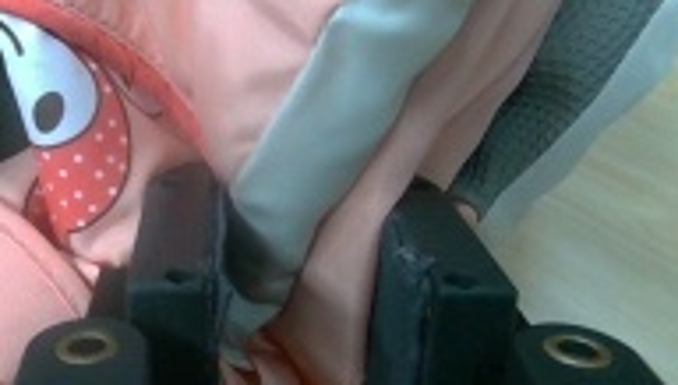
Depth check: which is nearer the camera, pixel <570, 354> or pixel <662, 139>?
pixel <570, 354>

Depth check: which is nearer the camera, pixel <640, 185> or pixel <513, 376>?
pixel <513, 376>

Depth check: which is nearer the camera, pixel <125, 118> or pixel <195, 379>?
pixel <195, 379>

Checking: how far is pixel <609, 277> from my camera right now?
0.294 meters

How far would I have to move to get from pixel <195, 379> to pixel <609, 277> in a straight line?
0.246 meters

